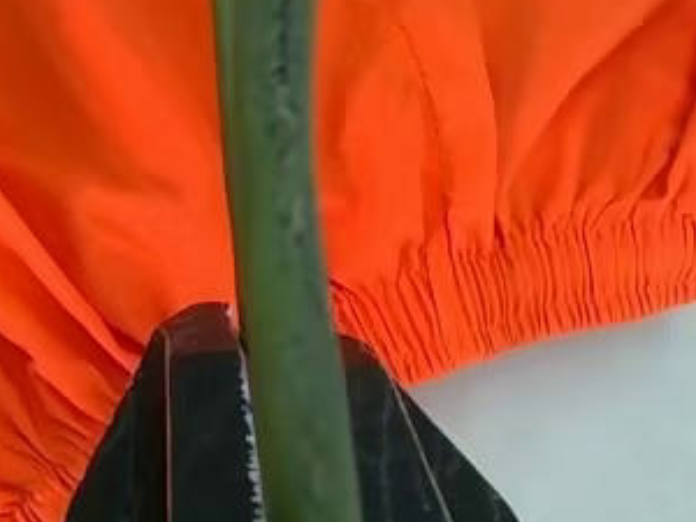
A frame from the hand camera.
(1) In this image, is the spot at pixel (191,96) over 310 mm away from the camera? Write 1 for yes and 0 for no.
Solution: 0
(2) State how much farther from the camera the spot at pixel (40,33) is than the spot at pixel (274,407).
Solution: Around 149 mm, I think.
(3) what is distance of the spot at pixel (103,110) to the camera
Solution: I'd estimate 217 mm.
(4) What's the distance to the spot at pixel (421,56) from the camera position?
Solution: Depth: 251 mm.
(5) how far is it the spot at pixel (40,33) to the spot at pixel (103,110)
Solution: Somewhere around 25 mm.
